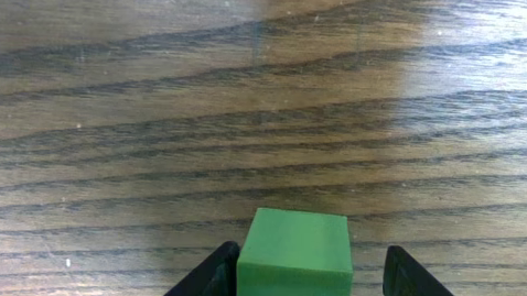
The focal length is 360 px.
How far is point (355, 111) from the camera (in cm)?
9.4
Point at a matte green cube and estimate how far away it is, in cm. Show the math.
Position in the image: (293, 269)
Edges: (237, 277), (352, 277)
Size in the image = 352 − 237 = 115 px
True size ≈ 2.6 cm
Distance from the camera = focal length × true size ÷ size in the image = 360 × 2.6 ÷ 115 = 8.1 cm
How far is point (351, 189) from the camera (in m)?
0.101
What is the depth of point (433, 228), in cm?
10.4
